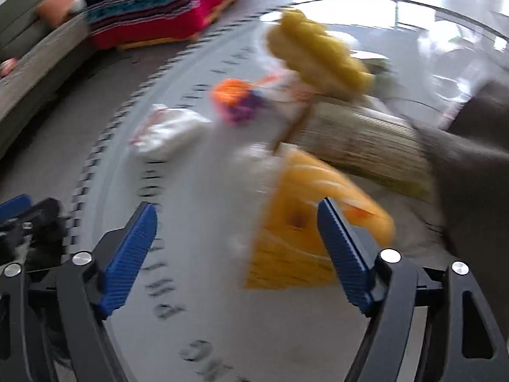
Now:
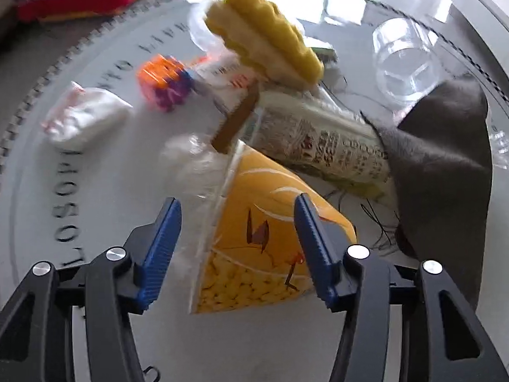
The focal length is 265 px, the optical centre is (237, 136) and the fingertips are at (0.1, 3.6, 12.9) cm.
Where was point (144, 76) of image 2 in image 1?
[218, 96]
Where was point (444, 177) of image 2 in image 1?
[484, 174]
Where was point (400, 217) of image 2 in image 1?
[443, 215]
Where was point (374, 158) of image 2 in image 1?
[416, 158]
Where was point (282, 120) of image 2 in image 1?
[329, 126]
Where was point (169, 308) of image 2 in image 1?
[223, 284]
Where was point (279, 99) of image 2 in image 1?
[327, 109]
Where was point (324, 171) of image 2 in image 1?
[370, 171]
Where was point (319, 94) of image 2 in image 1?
[364, 102]
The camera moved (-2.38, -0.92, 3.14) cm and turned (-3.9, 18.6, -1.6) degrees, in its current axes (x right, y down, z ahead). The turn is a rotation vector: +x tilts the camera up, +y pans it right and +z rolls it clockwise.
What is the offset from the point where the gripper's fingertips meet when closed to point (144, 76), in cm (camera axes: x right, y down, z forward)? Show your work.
Match in image 1: (218, 96)
Lens distortion: too large to triangulate
Estimated depth ≈ 22.9 cm
Right of the camera ≈ -8.6 cm
Down from the camera ≈ -5.5 cm
From the fingertips = (right, down, depth) - fingertips = (-8.6, -5.5, 22.9) - (0.1, 3.6, 12.9) = (-8.7, -9.1, 10.0) cm
Between the fingers? no
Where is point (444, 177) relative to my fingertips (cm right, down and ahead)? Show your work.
Match in image 1: (484, 174)
Lens distortion: too large to triangulate
Estimated depth ≈ 14.1 cm
Right of the camera ≈ 14.4 cm
Down from the camera ≈ 2.9 cm
From the fingertips = (right, down, depth) - fingertips = (14.4, 2.9, 14.1) - (0.1, 3.6, 12.9) = (14.3, -0.7, 1.2) cm
Between the fingers? no
